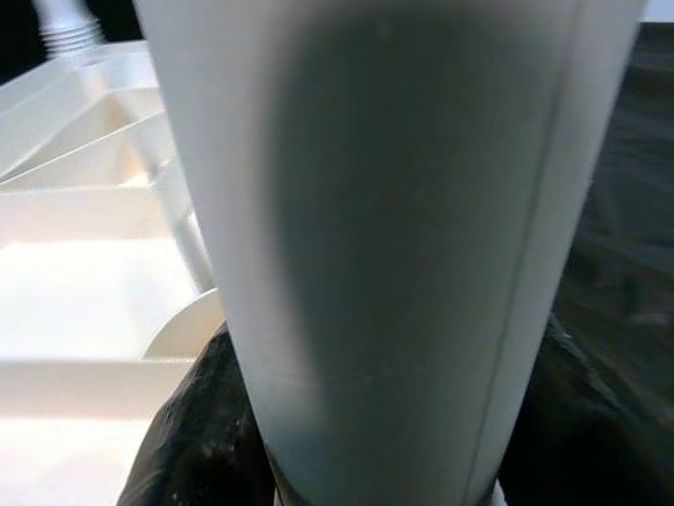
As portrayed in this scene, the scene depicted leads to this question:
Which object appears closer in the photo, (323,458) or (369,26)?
(369,26)

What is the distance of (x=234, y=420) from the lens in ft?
0.197

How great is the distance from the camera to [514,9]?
3.6 centimetres

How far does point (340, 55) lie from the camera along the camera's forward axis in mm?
36

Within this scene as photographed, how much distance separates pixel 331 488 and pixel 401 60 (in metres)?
0.050

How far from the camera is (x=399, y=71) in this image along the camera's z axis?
0.037 meters

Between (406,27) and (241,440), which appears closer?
(406,27)

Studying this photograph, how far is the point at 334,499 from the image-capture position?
2.36 inches

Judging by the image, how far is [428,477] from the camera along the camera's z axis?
5.6 centimetres

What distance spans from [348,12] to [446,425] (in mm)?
43

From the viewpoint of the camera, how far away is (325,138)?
1.56 inches

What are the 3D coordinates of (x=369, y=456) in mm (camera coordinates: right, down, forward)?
(4, 24, 54)

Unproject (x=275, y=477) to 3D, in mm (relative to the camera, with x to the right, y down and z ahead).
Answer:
(-9, 32, 66)

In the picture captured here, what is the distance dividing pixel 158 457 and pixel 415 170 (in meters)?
0.046

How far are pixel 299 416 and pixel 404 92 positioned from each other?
1.45 inches

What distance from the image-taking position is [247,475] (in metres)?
0.061

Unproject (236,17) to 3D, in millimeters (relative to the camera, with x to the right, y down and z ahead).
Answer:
(-8, -18, 35)

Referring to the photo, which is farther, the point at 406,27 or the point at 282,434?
the point at 282,434

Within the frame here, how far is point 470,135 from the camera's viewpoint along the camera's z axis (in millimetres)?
40
